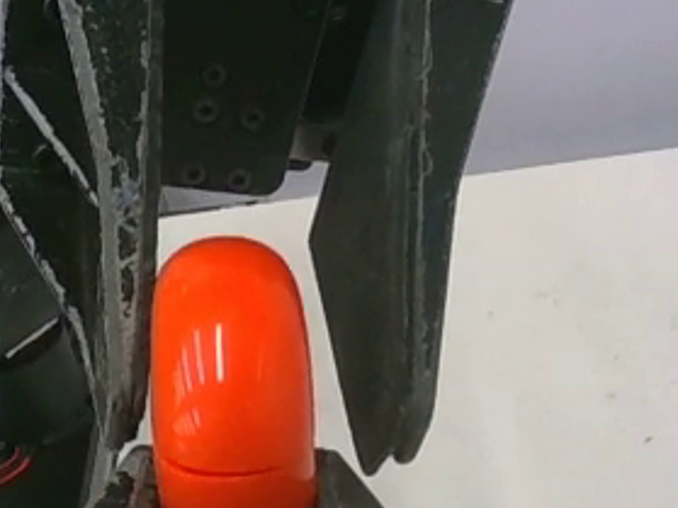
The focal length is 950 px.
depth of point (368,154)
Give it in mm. 164
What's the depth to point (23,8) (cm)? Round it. 17
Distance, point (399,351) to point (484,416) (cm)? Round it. 37
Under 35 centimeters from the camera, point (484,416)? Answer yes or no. No
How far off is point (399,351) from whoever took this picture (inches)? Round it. 6
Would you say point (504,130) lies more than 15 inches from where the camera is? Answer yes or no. Yes
